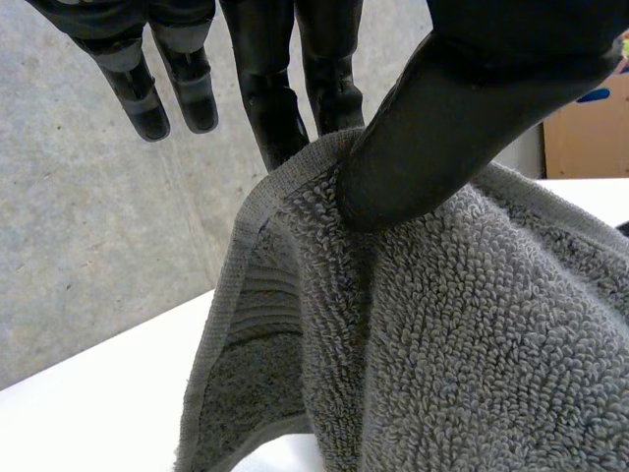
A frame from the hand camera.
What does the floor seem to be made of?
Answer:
The floor looks like concrete.
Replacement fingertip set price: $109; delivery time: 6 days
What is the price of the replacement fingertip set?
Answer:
$109
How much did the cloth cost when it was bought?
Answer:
I can't tell what it cost from the photo.
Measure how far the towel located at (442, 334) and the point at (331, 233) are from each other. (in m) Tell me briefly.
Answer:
approx 0.038 m
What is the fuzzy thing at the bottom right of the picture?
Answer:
A grey towel
